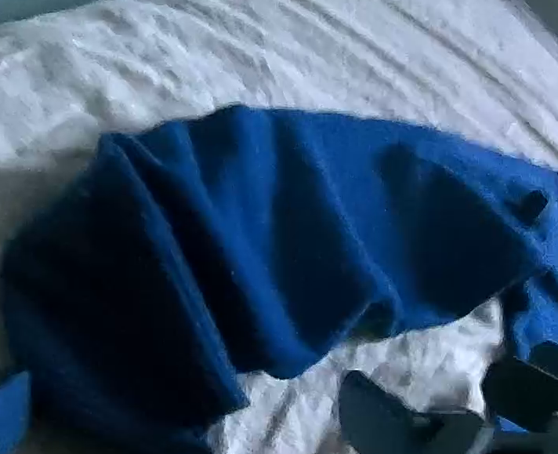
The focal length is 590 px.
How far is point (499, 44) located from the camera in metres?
0.59

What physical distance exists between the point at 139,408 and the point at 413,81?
322 millimetres

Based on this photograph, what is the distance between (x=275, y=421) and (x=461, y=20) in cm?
50.3

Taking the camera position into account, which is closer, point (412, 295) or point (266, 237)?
point (266, 237)

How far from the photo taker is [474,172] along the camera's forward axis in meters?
0.36

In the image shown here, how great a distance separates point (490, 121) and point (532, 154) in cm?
4.8

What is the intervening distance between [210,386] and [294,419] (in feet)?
0.18

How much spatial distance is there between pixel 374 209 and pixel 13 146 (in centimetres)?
17.1

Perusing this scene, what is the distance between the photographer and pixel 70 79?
23.8cm

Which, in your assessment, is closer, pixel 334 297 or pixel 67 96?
pixel 334 297

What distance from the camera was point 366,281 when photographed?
0.694 ft

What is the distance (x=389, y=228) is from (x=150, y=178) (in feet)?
0.46

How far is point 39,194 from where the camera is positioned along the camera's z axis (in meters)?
0.20

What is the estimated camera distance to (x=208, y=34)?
1.011 ft

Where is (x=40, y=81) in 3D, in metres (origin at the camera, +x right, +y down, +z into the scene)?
(-0.101, -0.064, 0.231)

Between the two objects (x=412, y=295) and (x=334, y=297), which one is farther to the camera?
(x=412, y=295)

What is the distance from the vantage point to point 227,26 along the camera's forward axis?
0.32 m

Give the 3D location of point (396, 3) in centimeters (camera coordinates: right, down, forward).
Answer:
(10.9, -19.7, 48.8)

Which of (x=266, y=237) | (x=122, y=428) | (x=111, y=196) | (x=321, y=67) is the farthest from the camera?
(x=321, y=67)

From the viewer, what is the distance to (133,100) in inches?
9.76

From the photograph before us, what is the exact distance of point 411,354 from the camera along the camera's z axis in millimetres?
243

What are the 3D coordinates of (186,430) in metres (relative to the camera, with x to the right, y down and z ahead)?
(-0.025, 0.057, 0.155)

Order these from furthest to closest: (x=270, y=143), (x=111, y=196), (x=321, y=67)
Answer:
(x=321, y=67) > (x=270, y=143) > (x=111, y=196)
